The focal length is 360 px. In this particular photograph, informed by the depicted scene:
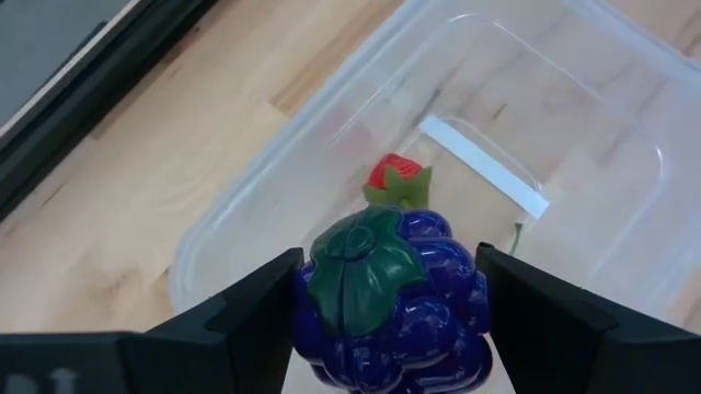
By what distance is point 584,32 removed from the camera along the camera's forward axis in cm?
20.7

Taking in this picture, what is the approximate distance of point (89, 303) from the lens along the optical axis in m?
0.192

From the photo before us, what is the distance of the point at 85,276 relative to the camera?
195 millimetres

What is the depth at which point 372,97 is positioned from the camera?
8.08 inches

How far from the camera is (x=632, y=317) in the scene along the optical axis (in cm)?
6.2

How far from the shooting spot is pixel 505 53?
0.207 metres

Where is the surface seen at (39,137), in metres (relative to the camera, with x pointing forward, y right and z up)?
(0.193, -0.173, 0.035)

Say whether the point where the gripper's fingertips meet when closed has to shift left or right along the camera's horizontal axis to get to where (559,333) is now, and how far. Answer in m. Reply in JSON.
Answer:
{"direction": "right", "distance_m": 0.029}

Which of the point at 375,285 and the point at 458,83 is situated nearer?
the point at 375,285

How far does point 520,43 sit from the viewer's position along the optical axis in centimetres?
20.8

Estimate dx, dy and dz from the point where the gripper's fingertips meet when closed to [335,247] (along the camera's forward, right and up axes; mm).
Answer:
(-28, -14, 8)

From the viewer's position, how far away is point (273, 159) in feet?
0.661

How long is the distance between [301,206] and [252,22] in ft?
0.394

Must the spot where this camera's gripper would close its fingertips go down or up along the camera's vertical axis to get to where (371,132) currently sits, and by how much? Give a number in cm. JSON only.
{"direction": "up", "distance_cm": 5.7}

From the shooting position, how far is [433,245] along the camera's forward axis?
0.080m

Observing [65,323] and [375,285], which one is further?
[65,323]

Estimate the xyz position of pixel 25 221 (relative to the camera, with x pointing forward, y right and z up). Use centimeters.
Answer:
(20.2, -18.9, -1.2)

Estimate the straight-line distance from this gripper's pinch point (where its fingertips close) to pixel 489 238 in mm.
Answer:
100

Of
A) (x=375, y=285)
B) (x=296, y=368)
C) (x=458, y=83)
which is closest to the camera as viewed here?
(x=375, y=285)

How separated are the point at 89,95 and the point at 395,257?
0.696 feet

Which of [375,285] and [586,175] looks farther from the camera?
[586,175]

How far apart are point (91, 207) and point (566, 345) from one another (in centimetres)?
23.5

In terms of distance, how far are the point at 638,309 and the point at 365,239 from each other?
0.180m

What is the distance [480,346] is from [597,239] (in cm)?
14.8

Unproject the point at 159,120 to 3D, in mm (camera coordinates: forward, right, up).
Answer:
(209, -115, 47)

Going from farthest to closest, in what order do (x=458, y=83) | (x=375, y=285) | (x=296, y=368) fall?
(x=458, y=83) > (x=296, y=368) > (x=375, y=285)

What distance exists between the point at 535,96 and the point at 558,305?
16.9 cm
